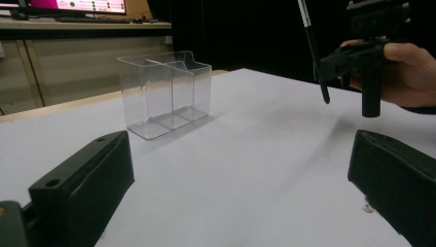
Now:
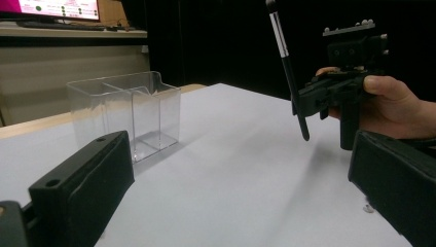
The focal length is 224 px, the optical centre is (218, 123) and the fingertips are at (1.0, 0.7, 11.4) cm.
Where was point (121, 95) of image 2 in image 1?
[164, 68]
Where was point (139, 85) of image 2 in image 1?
[177, 60]
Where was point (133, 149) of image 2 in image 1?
[170, 120]
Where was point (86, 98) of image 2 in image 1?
[136, 69]
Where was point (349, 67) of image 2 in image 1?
[371, 38]
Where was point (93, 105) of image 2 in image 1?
[141, 76]
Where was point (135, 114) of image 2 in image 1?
[174, 88]
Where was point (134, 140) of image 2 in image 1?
[171, 113]
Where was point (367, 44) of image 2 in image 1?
[389, 14]
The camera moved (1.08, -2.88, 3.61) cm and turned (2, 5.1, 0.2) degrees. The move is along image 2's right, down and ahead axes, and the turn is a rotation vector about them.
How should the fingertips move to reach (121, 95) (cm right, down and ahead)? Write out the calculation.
Match in image 1: (164, 68)
Lens distortion: small
With the camera's turn undone = (164, 68) rotated by (-2, -5.1, -0.2) degrees = (143, 75)
Parallax in x = 143 - 121 = 22 px
Pixels from centre = 143 - 218 = -75 px
Depth = (focal length * move right - pixels from centre * move ahead) / parallax = (224 * 1.08 - (-75) * 3.61) / 22 = (241.92 - (-270.75)) / 22 = 512.67 / 22 = 23.3 cm
Right of the camera = (x - centre x) * depth / focal length = (121 - 218) * 23.3 / 224 = -10.1 cm
Down from the camera = (y - centre y) * depth / focal length = (95 - 123) * 23.3 / 224 = -2.9 cm
From the fingertips = (right, down, depth) - fingertips = (-10.1, -2.9, 23.3) - (1.0, 0.7, 11.4) = (-11.1, -3.6, 11.9) cm
Between the fingers? no
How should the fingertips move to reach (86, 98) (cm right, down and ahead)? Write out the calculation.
Match in image 1: (136, 69)
Lens distortion: small
With the camera's turn undone = (136, 69) rotated by (-2, -5.1, -0.2) degrees = (113, 76)
Parallax in x = 113 - 86 = 27 px
Pixels from centre = 113 - 218 = -105 px
Depth = (focal length * move right - pixels from centre * move ahead) / parallax = (224 * 1.08 - (-105) * 3.61) / 27 = (241.92 - (-379.05)) / 27 = 620.97 / 27 = 23.0 cm
Right of the camera = (x - centre x) * depth / focal length = (86 - 218) * 23.0 / 224 = -13.6 cm
Down from the camera = (y - centre y) * depth / focal length = (98 - 123) * 23.0 / 224 = -2.6 cm
From the fingertips = (right, down, depth) - fingertips = (-13.6, -2.6, 23.0) - (1.0, 0.7, 11.4) = (-14.6, -3.3, 11.6) cm
Between the fingers? no
